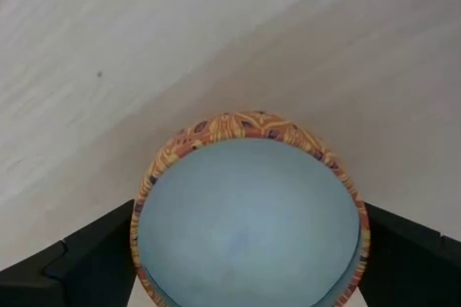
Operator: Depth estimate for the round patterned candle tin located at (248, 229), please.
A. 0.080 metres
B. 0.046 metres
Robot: A. 0.080 metres
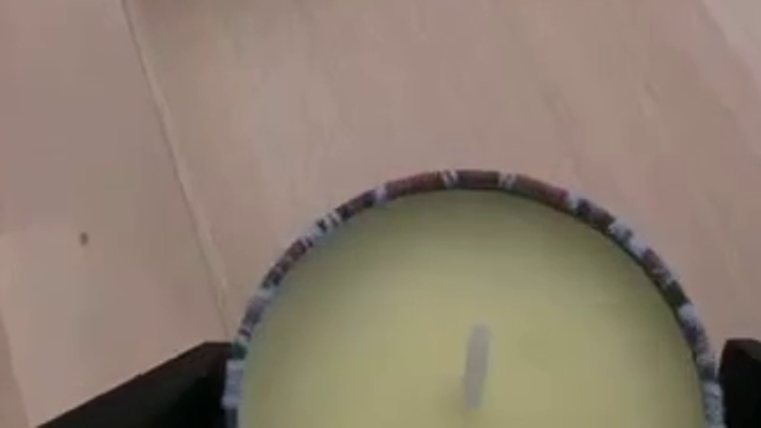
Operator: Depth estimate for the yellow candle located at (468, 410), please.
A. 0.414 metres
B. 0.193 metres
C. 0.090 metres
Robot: C. 0.090 metres
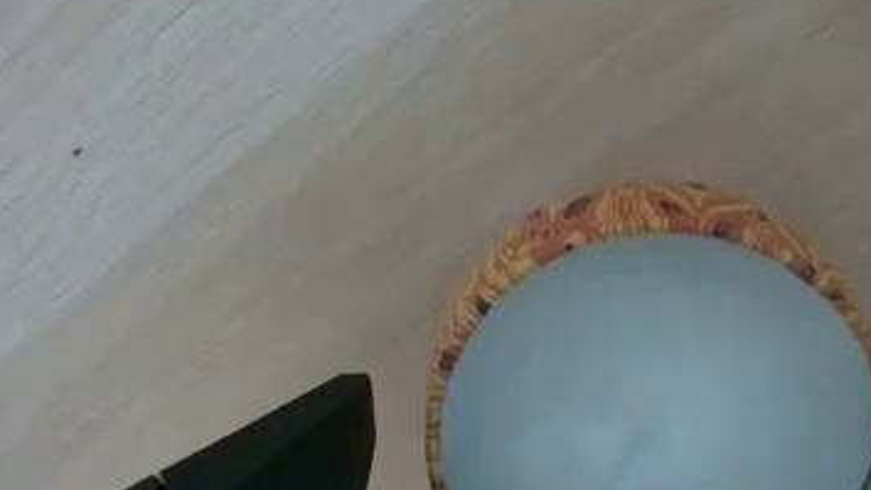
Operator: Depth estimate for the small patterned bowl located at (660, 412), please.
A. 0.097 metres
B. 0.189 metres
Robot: A. 0.097 metres
